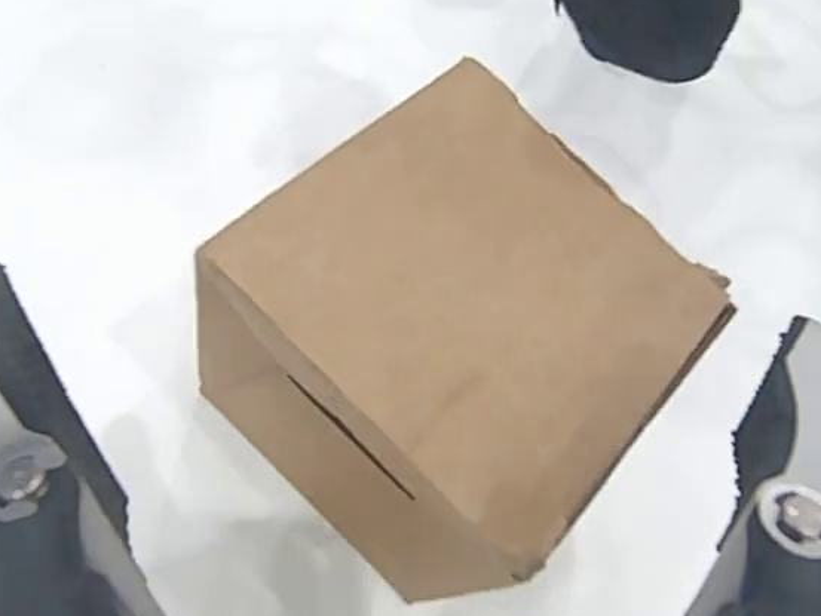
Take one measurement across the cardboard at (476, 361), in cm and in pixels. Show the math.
Actual size ≈ 8.4 cm
Edge pixels: (281, 187), (604, 476)
Size in pixels = √((604 − 281)² + (476 − 187)²) = 433 px
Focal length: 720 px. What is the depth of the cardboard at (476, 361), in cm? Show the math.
Distance from the camera = focal length × actual size / size in pixels = 720 × 8.4 / 433 = 14.0 cm
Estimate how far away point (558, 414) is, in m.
0.136
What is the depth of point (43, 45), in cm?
22.7
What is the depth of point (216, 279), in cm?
13.5
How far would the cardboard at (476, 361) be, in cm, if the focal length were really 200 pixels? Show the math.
Distance from the camera = focal length × actual size / size in pixels = 200 × 8.4 / 433 = 3.9 cm
